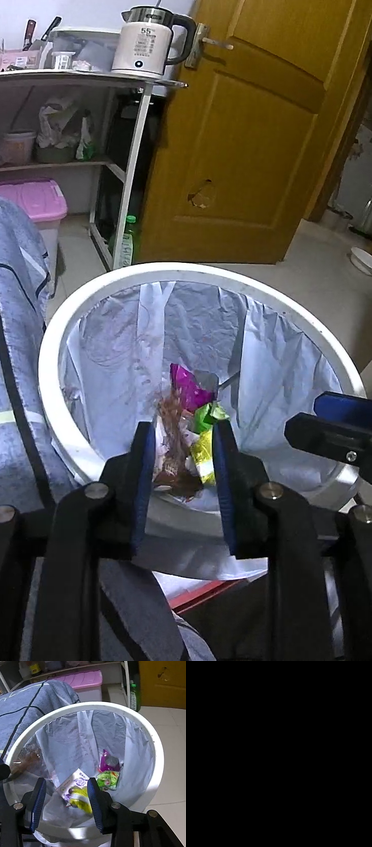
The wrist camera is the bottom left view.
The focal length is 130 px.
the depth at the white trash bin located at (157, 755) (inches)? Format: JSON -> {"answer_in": 5.8}
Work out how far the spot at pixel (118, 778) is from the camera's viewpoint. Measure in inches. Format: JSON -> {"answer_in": 10.9}
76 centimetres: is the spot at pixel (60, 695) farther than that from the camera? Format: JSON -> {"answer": false}
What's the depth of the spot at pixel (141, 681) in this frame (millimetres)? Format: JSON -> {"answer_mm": 866}
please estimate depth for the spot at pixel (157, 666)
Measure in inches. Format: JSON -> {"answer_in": 29.1}
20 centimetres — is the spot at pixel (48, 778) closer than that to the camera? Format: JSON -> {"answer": false}
